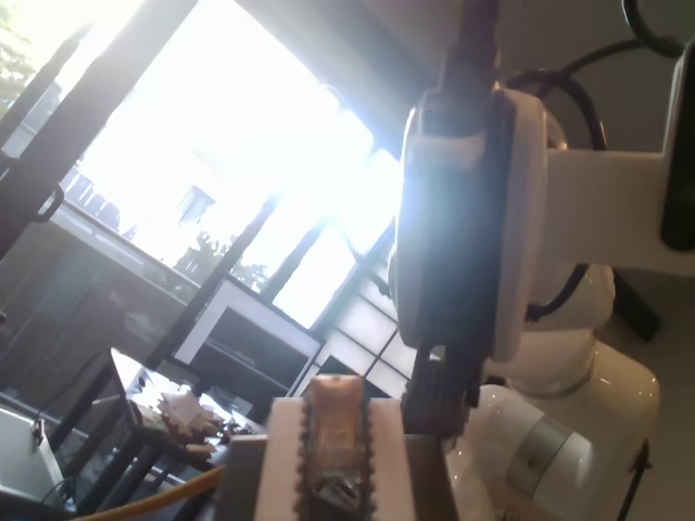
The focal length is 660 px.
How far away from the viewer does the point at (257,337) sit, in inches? The point at (257,337) has a depth from the camera of 96 inches.
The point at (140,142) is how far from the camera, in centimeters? The camera sees the point at (140,142) at a depth of 302 centimeters.
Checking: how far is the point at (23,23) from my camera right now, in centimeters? Looking through the camera, the point at (23,23) is about 265 centimeters away.
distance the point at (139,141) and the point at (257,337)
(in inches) The distance from the point at (139,141) to the point at (257,337) is 46 inches.
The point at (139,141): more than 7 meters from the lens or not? no
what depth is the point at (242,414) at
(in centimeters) The camera is separated from the point at (242,414) by 251 centimeters.
